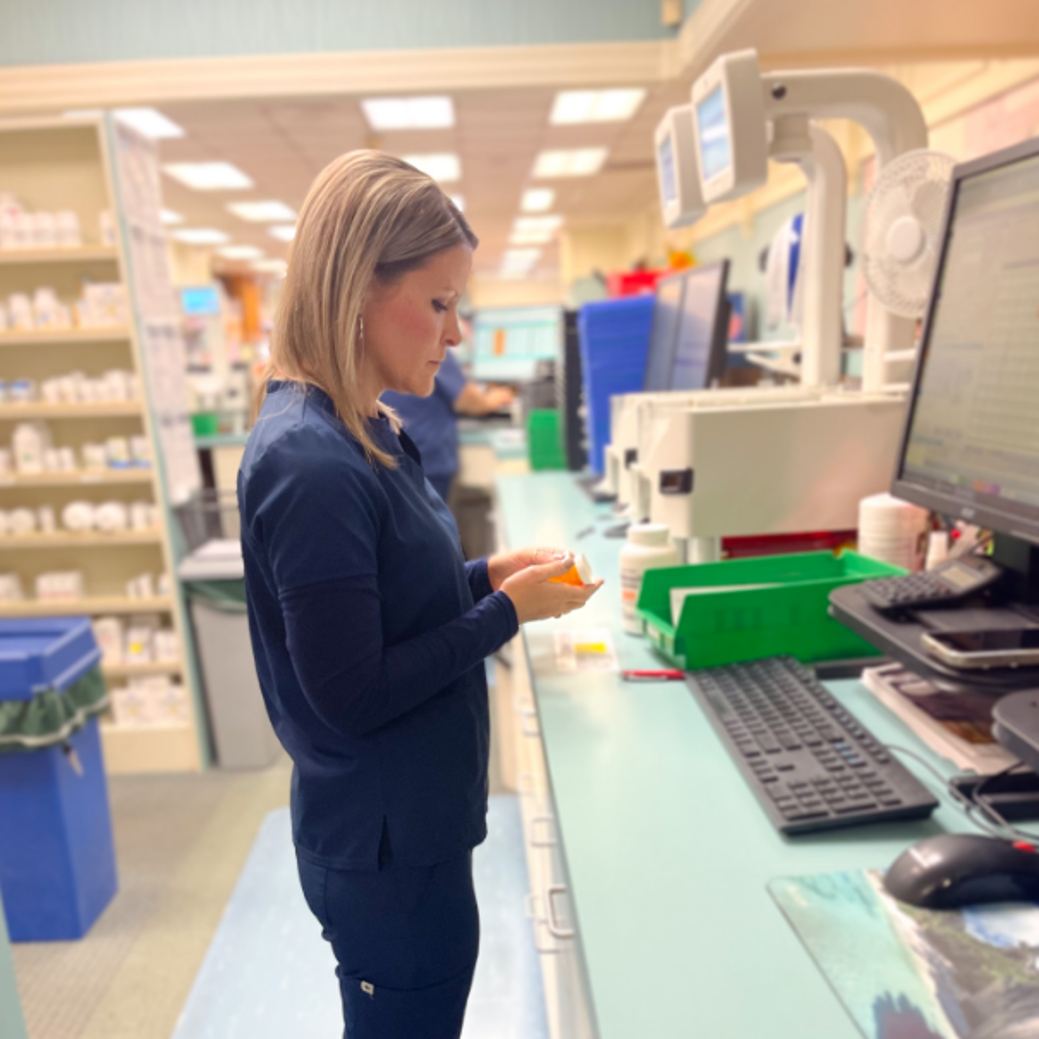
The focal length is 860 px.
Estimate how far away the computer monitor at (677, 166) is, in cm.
184.1
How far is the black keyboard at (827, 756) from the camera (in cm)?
90.2
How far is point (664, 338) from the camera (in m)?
2.416
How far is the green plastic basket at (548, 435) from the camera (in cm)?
317.0
